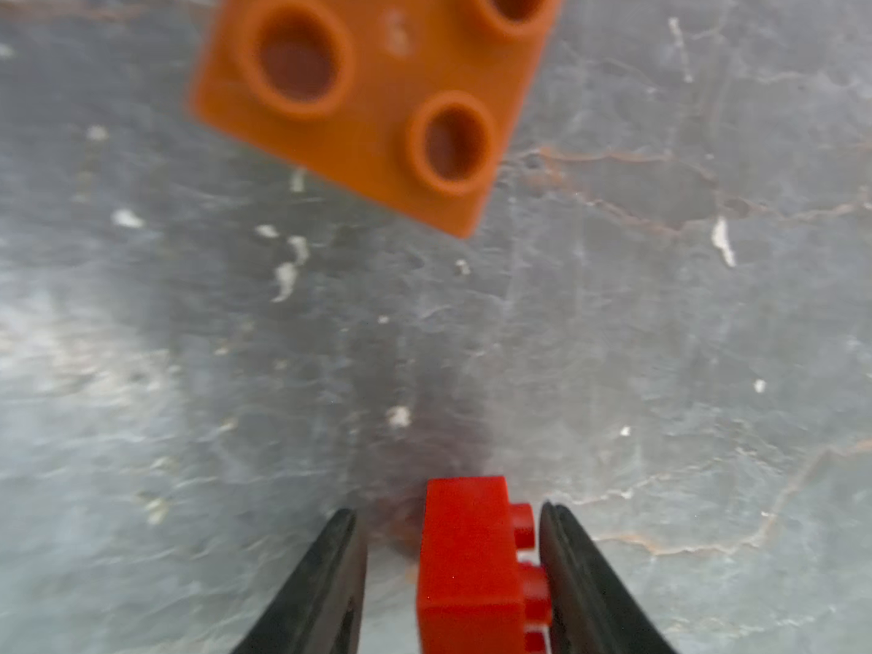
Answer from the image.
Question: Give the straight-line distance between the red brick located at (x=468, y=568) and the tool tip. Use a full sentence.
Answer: From the end effector fingertips to the red brick located at (x=468, y=568) it is 20 mm.

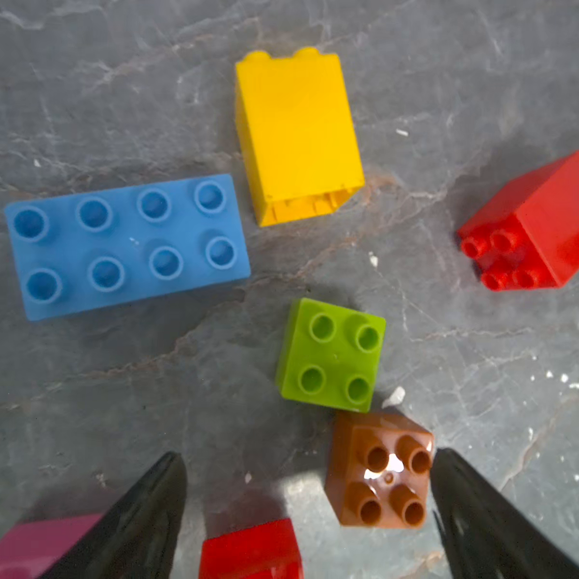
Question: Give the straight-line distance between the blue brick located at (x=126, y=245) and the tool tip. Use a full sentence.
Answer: From the end effector fingertips to the blue brick located at (x=126, y=245) it is 83 mm.

